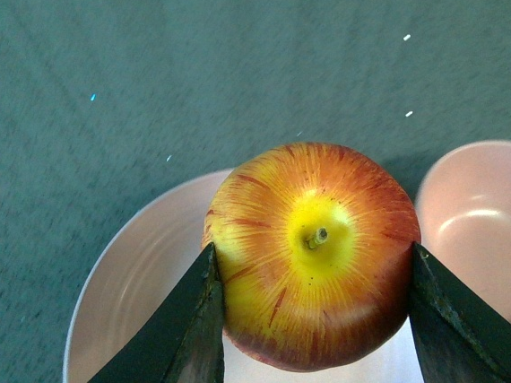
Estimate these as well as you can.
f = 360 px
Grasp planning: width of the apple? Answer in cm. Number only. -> 5.4
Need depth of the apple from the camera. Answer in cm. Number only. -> 9.7
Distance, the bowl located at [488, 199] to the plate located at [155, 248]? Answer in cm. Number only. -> 23.2
